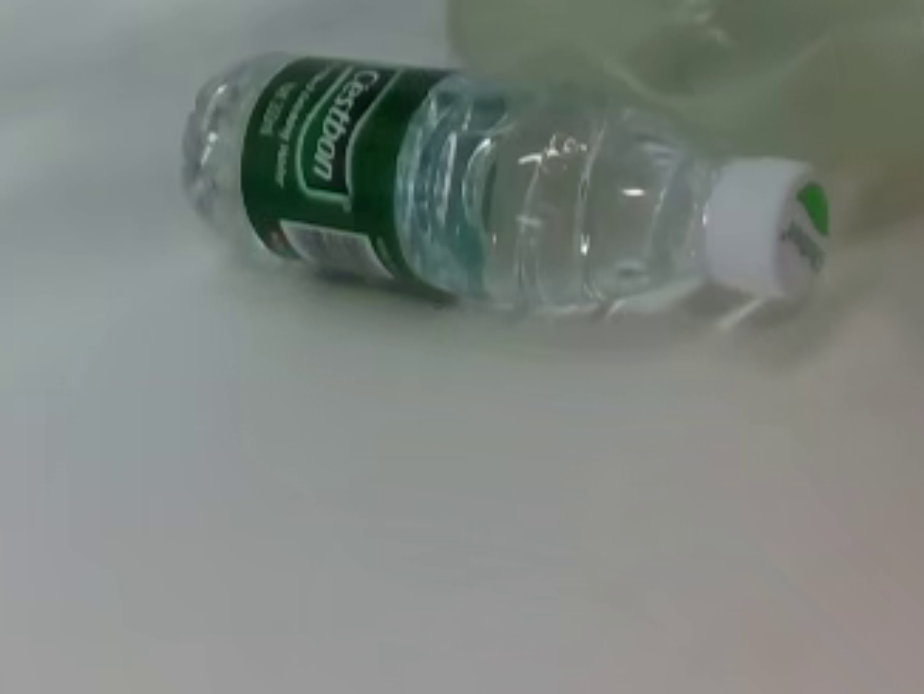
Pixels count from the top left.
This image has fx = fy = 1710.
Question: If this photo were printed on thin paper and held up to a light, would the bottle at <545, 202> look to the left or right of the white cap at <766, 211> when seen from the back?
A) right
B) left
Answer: A

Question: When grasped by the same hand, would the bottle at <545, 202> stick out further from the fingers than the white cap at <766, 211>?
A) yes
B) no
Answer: A

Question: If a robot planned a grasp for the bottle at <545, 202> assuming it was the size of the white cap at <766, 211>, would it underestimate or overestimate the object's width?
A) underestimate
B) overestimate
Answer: A

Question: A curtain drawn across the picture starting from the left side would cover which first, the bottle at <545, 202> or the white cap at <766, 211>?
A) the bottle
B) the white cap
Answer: A

